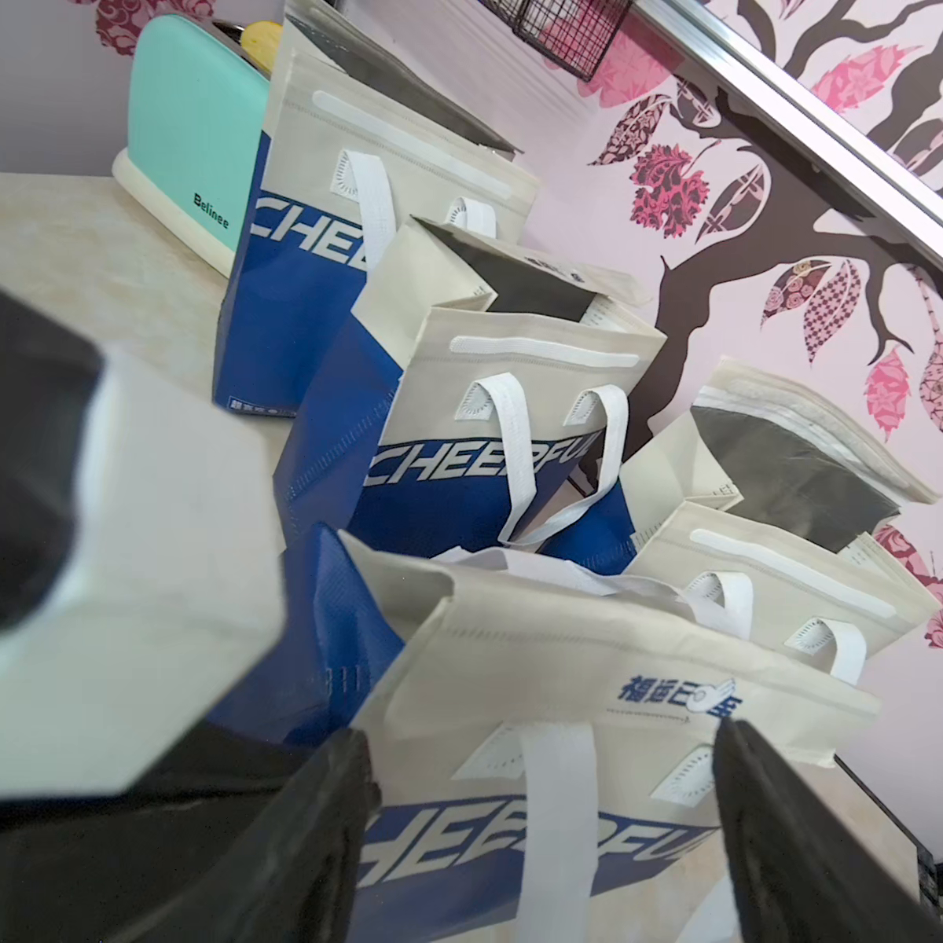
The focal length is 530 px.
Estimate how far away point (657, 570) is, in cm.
30.8
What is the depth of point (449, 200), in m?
0.39
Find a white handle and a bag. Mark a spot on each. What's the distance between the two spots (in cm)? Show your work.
White handle: pixel (609, 394), depth: about 35.2 cm
Bag: pixel (489, 358), depth: about 30.3 cm
Gap in the image plane: about 7.6 cm
Depth gap = 35.2 - 30.3 = 4.9 cm
Total distance = sqrt(gap in the image plane^2 + depth gap^2) = sqrt(7.6^2 + 4.9^2) = 9.0 cm
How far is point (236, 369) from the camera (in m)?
0.40
